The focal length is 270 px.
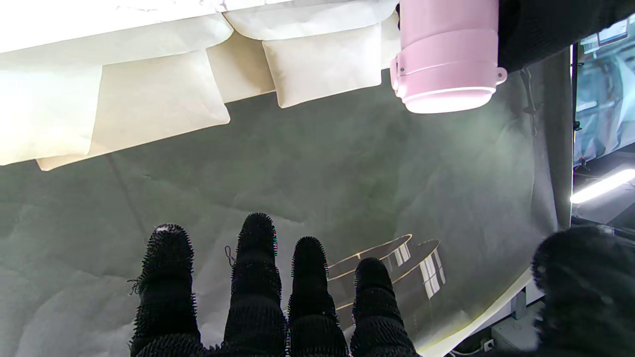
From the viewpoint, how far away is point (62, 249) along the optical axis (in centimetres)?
46.7

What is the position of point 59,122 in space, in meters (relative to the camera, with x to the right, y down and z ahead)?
(-0.419, -0.099, 0.445)

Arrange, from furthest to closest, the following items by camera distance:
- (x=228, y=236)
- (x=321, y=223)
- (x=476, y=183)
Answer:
1. (x=476, y=183)
2. (x=321, y=223)
3. (x=228, y=236)

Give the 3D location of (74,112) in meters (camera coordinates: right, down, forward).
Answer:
(-0.401, -0.118, 0.454)

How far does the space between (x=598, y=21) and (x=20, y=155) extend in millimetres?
715

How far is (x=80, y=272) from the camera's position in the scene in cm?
48.1

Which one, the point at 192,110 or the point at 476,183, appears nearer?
the point at 192,110

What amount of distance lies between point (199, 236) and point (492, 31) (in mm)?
571

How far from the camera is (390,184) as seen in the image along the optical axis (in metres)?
0.799

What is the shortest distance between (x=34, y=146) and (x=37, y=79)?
0.107m

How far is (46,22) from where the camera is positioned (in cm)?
30.9

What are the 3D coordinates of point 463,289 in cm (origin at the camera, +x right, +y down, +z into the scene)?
(52.8, 37.4, 93.4)

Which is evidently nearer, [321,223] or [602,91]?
[321,223]

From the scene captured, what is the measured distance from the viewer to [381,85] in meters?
0.758

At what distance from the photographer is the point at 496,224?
1.007 metres

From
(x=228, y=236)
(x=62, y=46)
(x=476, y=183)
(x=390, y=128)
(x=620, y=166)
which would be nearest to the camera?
(x=62, y=46)

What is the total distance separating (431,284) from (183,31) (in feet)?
3.103

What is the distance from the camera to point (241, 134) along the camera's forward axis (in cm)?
59.9

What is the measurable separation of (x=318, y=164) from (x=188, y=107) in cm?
32.8

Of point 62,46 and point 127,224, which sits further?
point 127,224

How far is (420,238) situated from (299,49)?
64.7 centimetres

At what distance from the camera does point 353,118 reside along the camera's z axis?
0.736 meters

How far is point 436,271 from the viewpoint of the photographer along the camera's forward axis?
87.3cm
